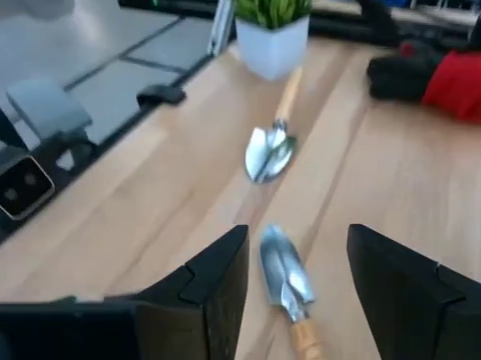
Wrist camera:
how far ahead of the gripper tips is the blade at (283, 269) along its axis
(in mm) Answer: 95 millimetres
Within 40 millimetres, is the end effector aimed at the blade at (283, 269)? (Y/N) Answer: N
